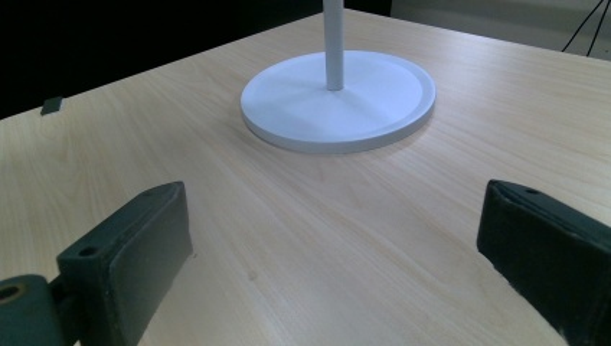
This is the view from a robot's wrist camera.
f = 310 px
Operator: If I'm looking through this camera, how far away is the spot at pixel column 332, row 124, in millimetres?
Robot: It's 288 mm away.
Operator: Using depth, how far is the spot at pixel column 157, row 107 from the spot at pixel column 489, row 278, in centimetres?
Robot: I'd say 37.0 cm.
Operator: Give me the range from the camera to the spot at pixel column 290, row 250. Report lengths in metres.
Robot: Around 0.202 m.
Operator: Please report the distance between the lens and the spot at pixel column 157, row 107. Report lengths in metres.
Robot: Approximately 0.374 m.
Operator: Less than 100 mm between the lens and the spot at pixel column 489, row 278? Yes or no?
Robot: No.
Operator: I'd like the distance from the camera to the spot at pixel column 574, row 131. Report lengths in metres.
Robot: It's about 0.263 m away.
